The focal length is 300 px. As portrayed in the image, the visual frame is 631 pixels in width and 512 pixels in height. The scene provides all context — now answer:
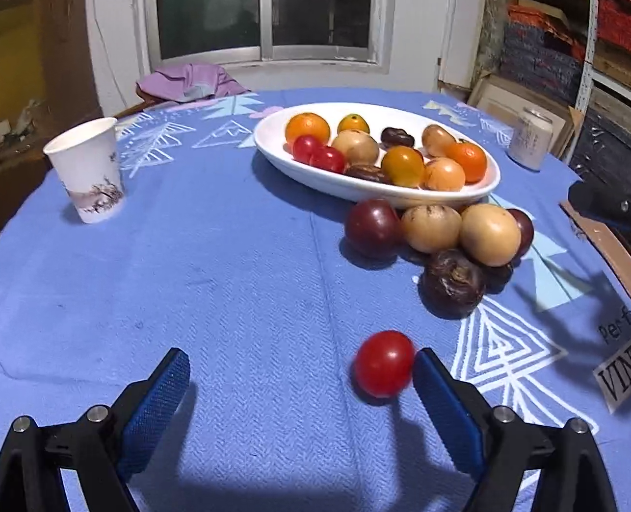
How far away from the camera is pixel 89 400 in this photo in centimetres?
11.0

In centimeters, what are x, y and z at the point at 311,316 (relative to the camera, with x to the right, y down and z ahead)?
(-0.2, 3.3, 16.3)

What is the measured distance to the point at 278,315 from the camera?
0.16 m

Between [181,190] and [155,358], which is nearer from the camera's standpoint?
[155,358]

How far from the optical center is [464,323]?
6.40 inches

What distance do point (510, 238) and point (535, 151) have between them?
0.33 m

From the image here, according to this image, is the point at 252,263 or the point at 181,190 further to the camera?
the point at 181,190

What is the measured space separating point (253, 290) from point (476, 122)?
56.5 cm

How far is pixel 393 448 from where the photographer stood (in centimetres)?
11.0

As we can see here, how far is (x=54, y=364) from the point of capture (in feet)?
0.39

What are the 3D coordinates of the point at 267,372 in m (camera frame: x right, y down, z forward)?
(-0.023, 0.056, 0.137)

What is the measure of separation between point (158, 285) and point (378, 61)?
1.57 m

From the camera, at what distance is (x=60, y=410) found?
0.328 feet

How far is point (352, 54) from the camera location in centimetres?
127.2

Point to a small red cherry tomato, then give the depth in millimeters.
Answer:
(384, 363), 115 millimeters

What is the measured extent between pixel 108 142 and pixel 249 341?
0.664ft

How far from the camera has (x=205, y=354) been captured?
140 millimetres

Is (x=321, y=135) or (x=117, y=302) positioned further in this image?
(x=321, y=135)
